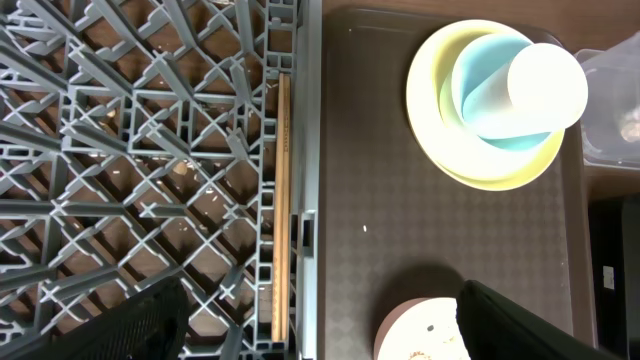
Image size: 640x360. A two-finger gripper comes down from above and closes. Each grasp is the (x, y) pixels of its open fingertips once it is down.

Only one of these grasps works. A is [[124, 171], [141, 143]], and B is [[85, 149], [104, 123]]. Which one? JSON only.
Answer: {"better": "B", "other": "misses"}

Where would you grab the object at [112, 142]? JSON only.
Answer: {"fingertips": [[78, 152], [101, 114]]}

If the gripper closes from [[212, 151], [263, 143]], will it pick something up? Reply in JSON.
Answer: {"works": true}

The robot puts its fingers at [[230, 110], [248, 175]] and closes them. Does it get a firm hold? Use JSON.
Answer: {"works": false, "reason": "blocked"}

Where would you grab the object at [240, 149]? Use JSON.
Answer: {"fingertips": [[218, 148], [257, 142]]}

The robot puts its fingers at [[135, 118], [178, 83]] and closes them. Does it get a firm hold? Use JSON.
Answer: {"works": false, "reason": "finger_hits_object"}

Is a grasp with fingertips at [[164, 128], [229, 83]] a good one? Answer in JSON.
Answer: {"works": false, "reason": "misses"}

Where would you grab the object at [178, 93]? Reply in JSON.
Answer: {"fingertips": [[171, 50], [180, 102]]}

